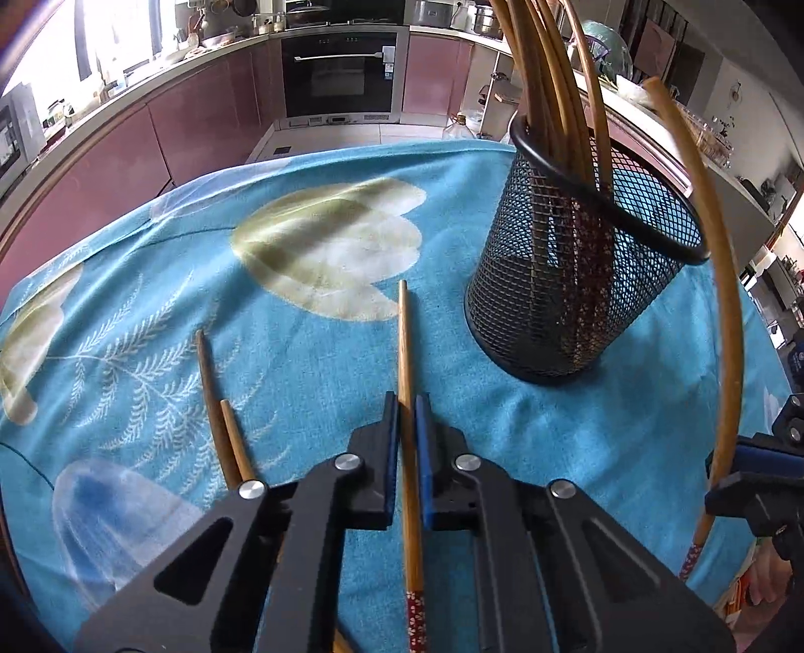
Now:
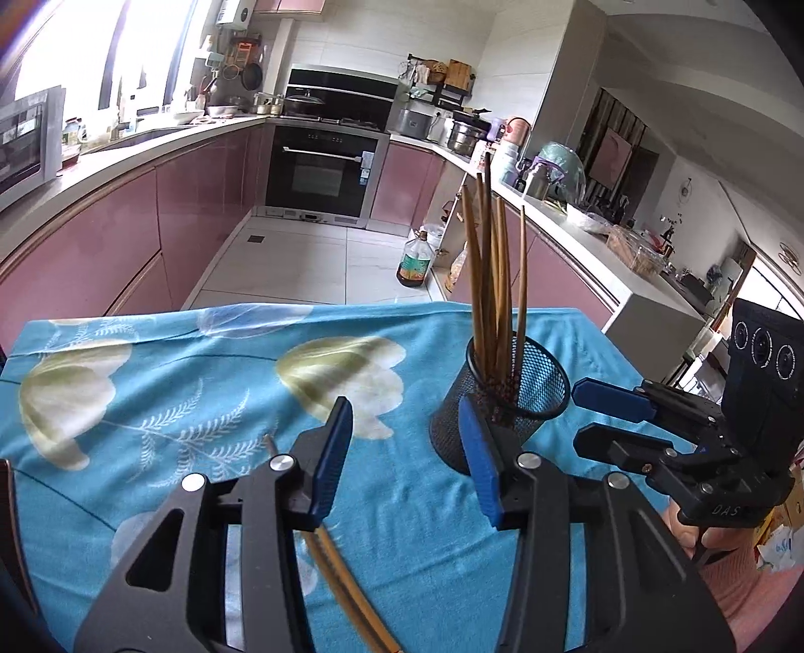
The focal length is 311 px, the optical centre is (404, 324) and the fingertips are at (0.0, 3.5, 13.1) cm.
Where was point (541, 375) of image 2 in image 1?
[648, 201]
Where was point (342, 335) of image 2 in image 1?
[332, 183]
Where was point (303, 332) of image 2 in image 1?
[275, 187]
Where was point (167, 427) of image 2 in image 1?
[97, 345]
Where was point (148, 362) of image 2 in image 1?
[97, 275]
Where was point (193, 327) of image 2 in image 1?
[145, 219]
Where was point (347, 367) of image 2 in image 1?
[333, 218]
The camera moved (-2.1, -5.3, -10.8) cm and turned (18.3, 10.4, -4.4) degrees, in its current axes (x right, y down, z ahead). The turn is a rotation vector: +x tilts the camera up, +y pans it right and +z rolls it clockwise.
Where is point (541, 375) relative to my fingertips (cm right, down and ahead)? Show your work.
Same point in image 1: (648, 201)
Lens distortion: too large to triangulate
Estimated depth: about 24.4 cm
Right of the camera: about 11.7 cm
Down from the camera: about 4.4 cm
Offset = (right, down, depth) - fingertips = (11.7, 4.4, 24.4) - (0.0, 3.5, 13.1) = (11.7, 0.9, 11.3) cm
Would the fingertips close on that exact spot? no
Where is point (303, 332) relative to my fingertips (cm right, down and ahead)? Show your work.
Same point in image 1: (275, 187)
Lens distortion: too large to triangulate
Estimated depth: about 30.7 cm
Right of the camera: about -10.4 cm
Down from the camera: about 0.8 cm
Offset = (right, down, depth) - fingertips = (-10.4, 0.8, 30.7) - (0.0, 3.5, 13.1) = (-10.4, -2.7, 17.6) cm
Would the fingertips close on that exact spot? no
